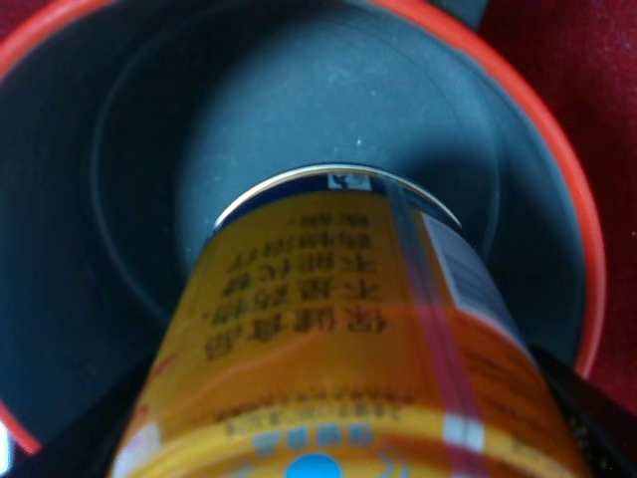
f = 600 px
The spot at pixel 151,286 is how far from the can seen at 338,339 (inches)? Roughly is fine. My estimate is 6 inches.
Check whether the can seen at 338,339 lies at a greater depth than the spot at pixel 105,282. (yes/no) no
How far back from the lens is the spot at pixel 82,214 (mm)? 190 millimetres or so.
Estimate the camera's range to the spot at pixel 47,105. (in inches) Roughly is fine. 6 inches.
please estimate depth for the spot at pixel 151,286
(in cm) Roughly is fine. Estimated at 21 centimetres.
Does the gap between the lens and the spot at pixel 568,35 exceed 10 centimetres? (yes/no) yes
